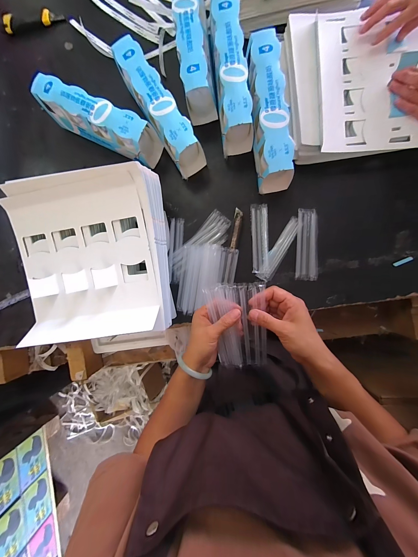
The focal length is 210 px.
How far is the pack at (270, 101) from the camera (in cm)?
44.5
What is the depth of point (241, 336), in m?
0.345
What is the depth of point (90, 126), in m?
0.453
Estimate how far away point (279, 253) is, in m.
0.482
